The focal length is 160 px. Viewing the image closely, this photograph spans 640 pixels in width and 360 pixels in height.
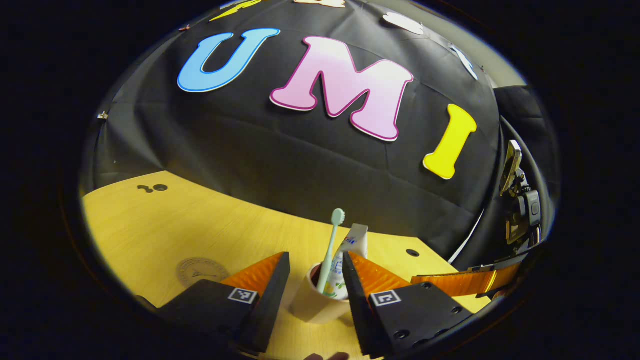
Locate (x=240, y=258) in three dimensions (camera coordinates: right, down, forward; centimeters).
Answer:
(-14.9, 16.0, 24.5)

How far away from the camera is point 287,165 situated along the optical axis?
42.4 centimetres

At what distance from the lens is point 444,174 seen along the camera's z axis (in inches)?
17.70

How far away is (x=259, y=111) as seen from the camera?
1.155ft

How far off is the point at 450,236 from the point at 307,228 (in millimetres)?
726

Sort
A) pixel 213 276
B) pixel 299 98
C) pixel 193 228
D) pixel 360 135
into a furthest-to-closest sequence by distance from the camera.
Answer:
pixel 360 135 → pixel 299 98 → pixel 193 228 → pixel 213 276

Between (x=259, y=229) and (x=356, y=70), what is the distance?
1.777 feet

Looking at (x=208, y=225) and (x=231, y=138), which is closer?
(x=208, y=225)

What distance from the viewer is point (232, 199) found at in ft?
1.519

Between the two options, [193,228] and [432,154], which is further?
[432,154]

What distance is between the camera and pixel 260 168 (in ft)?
1.397

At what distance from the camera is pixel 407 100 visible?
36.2 cm

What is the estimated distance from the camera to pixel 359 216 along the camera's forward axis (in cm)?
50.1

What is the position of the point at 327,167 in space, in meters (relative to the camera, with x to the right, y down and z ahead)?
(0.021, -0.050, 0.429)

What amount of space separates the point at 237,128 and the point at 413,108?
512 mm

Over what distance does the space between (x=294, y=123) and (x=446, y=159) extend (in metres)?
0.521

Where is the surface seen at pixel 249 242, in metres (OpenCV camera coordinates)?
(-0.151, 0.146, 0.302)

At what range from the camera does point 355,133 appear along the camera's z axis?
1.293 feet

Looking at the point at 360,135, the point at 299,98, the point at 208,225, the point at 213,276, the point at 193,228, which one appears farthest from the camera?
the point at 360,135

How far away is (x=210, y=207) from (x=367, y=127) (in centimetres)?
49.1

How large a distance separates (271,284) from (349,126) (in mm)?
403

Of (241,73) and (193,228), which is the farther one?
(241,73)

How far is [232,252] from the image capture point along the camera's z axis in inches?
9.91
